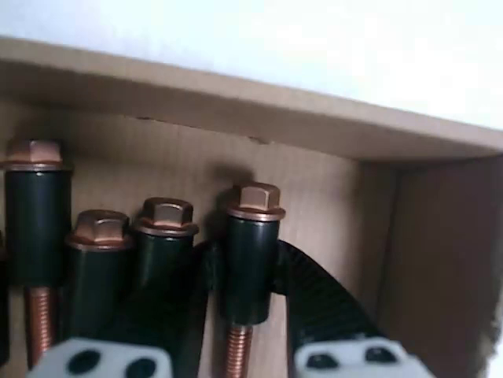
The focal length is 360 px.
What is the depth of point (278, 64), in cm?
12.7
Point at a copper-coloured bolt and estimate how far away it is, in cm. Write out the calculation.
Pixel: (165, 216)
Endpoints: (138, 217), (192, 217)
Apparent span = 192 − 138 = 54 px
True span ≈ 1.8 cm
Distance = focal length × true span ÷ apparent span = 360 × 1.8 ÷ 54 = 12.0 cm
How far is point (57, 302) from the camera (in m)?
0.115
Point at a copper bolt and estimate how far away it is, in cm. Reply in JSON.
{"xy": [41, 299], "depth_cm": 11.2}
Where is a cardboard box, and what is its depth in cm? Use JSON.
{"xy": [391, 192], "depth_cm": 13.4}
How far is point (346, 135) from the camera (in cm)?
9.8
